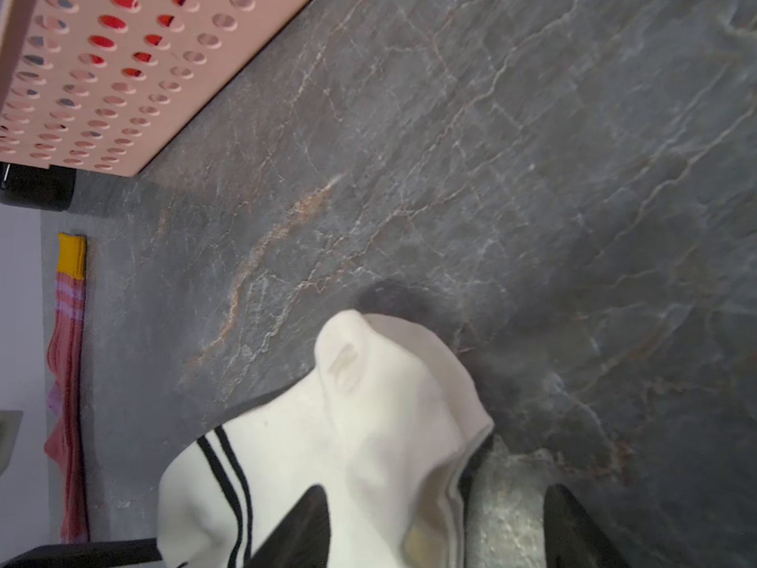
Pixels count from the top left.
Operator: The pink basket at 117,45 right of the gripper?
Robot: No.
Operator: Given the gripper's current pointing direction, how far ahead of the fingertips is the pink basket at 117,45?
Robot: Around 13.2 centimeters forward.
